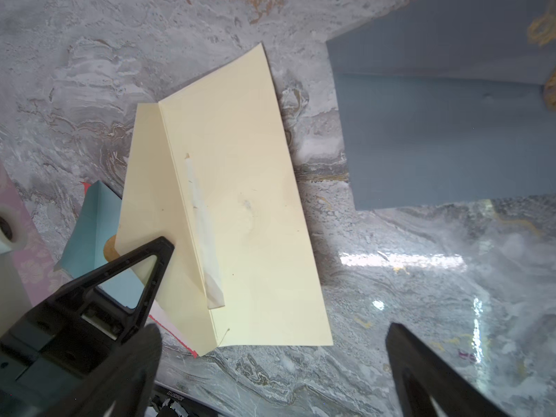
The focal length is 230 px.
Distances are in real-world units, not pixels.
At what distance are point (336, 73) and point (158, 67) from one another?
0.532 ft

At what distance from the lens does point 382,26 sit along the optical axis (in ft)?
0.45

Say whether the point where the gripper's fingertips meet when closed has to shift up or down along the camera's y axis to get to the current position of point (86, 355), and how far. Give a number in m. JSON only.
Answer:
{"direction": "down", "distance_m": 0.039}

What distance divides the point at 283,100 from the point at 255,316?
0.18 meters

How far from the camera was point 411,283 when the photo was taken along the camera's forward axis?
0.18 meters

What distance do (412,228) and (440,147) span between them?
5.4 centimetres

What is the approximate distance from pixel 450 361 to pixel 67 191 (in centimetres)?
52.1

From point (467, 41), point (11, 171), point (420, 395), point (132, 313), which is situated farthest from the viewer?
point (11, 171)

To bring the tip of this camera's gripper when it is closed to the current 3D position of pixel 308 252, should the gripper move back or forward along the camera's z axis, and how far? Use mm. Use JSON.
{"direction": "forward", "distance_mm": 106}

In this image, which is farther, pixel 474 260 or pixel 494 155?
pixel 474 260

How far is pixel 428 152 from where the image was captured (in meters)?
0.15

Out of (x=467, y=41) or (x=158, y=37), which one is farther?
(x=158, y=37)

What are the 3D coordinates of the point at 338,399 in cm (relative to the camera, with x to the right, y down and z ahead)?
(6.6, 19.7, 26.3)

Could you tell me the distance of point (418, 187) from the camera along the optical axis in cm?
15.8

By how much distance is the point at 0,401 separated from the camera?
0.432ft

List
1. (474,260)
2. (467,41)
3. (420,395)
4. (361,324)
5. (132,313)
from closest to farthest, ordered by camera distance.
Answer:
(420,395) → (467,41) → (474,260) → (132,313) → (361,324)

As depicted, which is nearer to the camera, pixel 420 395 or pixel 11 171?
pixel 420 395

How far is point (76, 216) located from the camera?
375mm

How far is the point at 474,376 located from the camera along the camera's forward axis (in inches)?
7.45

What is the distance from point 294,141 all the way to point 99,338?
19.0 cm

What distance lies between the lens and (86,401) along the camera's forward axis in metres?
0.06

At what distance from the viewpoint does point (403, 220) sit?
0.17m

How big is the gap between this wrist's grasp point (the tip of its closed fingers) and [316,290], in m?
0.12

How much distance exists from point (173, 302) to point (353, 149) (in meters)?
0.19

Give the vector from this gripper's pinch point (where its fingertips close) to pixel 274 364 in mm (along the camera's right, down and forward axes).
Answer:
(-2, 129, 194)

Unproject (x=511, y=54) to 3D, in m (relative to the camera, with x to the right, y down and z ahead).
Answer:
(0.117, -0.072, 0.119)

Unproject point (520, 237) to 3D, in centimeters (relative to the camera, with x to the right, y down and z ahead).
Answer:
(14.7, 1.6, 14.6)
